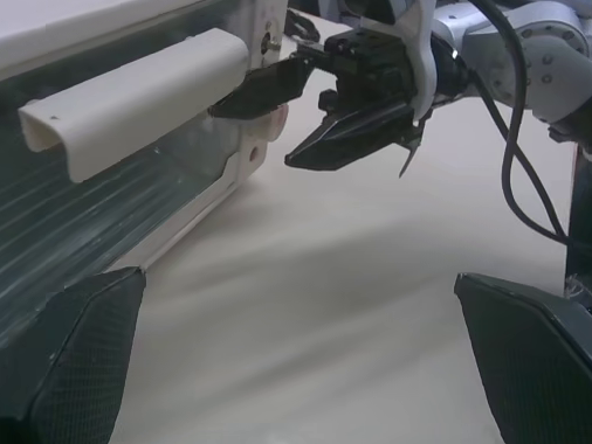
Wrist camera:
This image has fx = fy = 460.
[request] For a two-finger grasp, how wide is the handle? Use centimetres.
[reply] 3.2
[request] From this vantage point, how far off is the handle? Use centimetres.
[reply] 18.3
